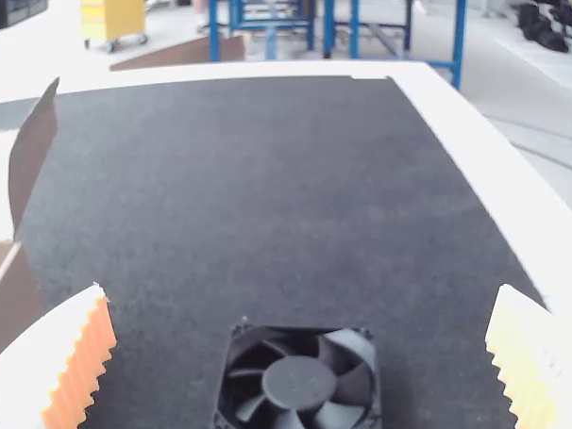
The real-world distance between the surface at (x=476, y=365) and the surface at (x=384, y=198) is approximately 203mm.
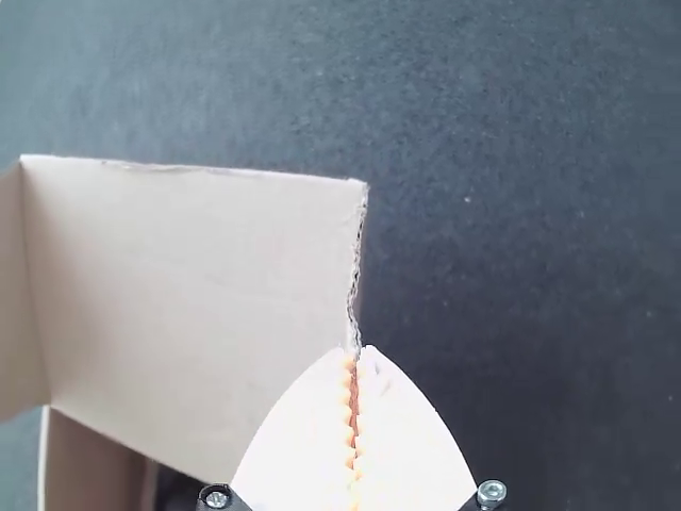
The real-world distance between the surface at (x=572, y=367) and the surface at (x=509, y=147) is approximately 120mm.
